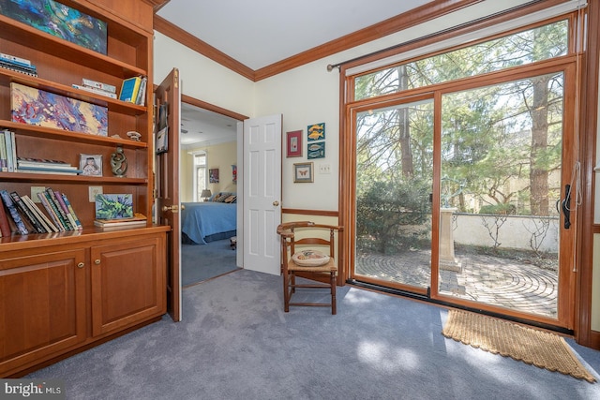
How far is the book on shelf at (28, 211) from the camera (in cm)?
156.0
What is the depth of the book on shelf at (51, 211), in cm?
165.3
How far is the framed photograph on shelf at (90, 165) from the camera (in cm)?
192.7
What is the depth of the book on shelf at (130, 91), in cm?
195.4
